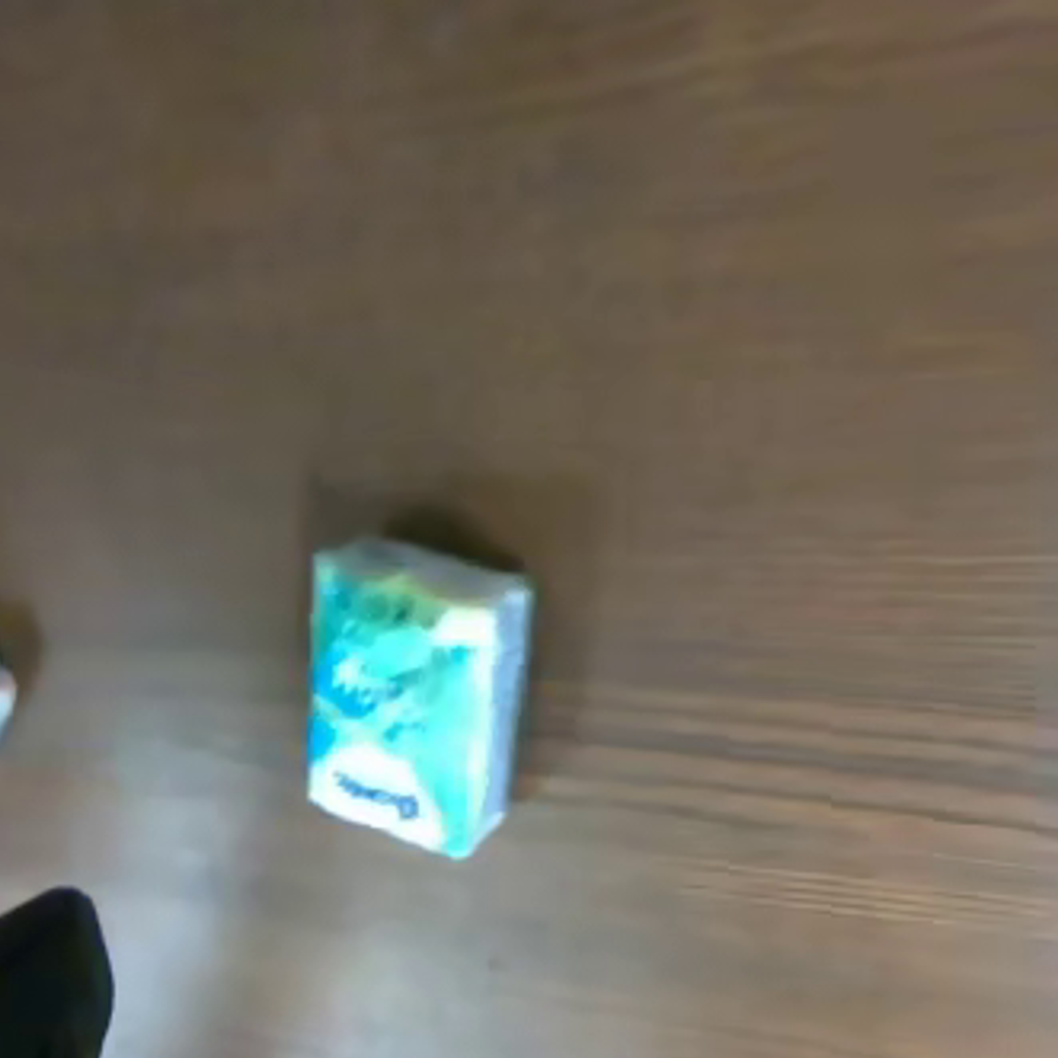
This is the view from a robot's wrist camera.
Input: Can I get the width of the teal packet at x=423, y=618, in centimeters? Digits only.
Output: 5.3
Input: Okay, and how long is the teal packet at x=423, y=618, in centimeters? Digits only.
Output: 7.5
Input: the depth at the teal packet at x=423, y=618, in centimeters? Digits only.
Output: 25.1
